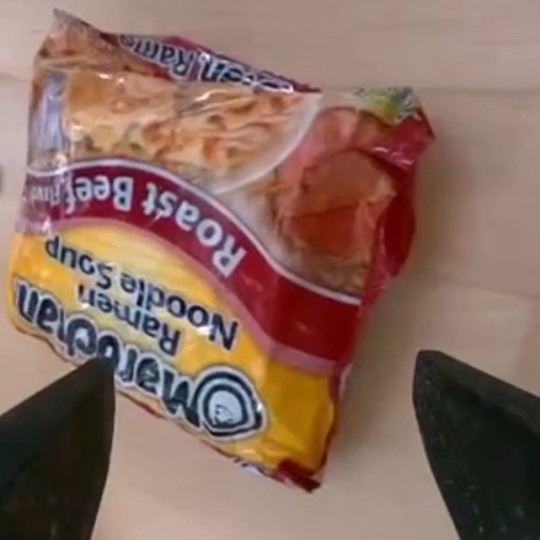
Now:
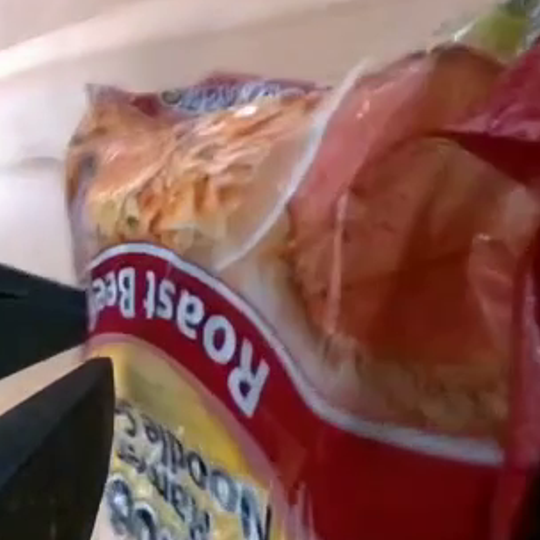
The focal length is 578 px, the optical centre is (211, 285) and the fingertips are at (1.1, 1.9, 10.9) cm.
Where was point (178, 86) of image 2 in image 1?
[133, 33]
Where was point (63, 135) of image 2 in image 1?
[5, 52]
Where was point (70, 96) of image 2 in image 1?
[8, 20]
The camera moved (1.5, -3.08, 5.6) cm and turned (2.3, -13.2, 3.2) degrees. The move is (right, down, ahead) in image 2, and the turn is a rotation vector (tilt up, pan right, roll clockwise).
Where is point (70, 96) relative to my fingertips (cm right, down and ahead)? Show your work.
Same point in image 1: (8, 20)
Lens distortion: small
With the camera's turn undone = (8, 20) rotated by (-2.3, 13.2, -3.2) degrees = (138, 68)
Disparity in x = 138 − 70 = 68 px
Pixels from centre = 138 − 211 = -73 px
Depth = (focal length × move right − pixels from centre × move ahead) ÷ disparity = (578 × 1.5 − (-73) × 5.6) ÷ 68 = (867 − (-408.8)) ÷ 68 = 1275.8 ÷ 68 = 18.8 cm
Right of the camera = (x − centre x) × depth ÷ focal length = (70 − 211) × 18.8 ÷ 578 = -4.6 cm
Down from the camera = (y − centre y) × depth ÷ focal length = (96 − 285) × 18.8 ÷ 578 = -6.1 cm
From the fingertips = (right, down, depth) − fingertips = (-4.6, -6.1, 18.8) − (1.1, 1.9, 10.9) = (-5.7, -8.0, 7.9) cm
Between the fingers? no
